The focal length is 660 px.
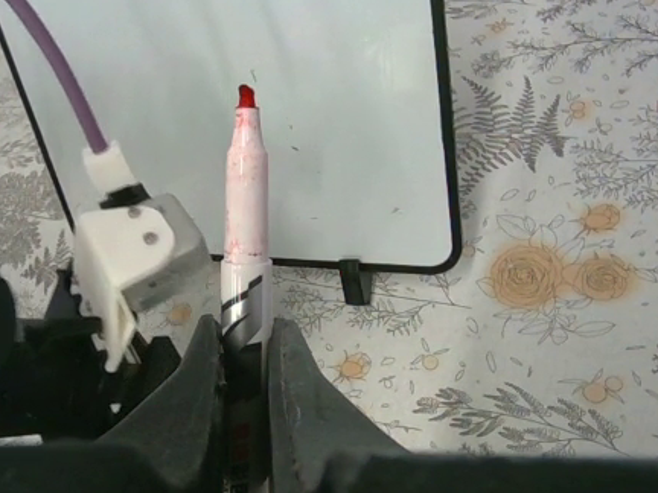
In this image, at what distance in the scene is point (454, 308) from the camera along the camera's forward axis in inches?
16.25

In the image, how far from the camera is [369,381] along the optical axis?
408 mm

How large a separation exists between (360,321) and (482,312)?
0.075m

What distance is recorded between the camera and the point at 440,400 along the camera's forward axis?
1.281 ft

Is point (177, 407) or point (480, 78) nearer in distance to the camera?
point (177, 407)

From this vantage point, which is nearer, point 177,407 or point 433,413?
point 177,407

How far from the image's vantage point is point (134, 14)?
1.244 feet

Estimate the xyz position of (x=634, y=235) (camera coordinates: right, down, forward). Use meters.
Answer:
(0.175, -0.006, 0.400)

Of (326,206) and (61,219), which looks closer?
(326,206)

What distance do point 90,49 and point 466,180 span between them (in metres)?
0.258

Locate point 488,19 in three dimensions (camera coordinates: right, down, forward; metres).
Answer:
(0.116, -0.169, 0.504)

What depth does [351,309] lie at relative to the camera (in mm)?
434

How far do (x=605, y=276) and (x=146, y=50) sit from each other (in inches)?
11.79

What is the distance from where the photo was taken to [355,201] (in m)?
0.391

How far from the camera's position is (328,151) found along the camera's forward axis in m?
0.381

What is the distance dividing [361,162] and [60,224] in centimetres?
31.1

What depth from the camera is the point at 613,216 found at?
40.8cm

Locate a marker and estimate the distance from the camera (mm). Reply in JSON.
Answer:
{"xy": [242, 207], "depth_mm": 122}
